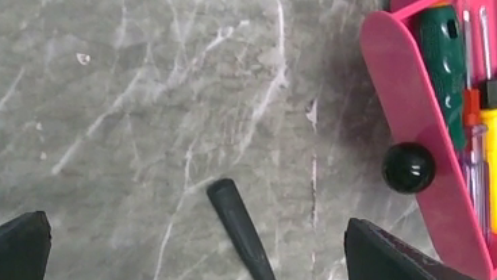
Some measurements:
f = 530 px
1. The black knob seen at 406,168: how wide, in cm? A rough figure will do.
3
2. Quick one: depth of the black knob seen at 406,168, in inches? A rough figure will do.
12
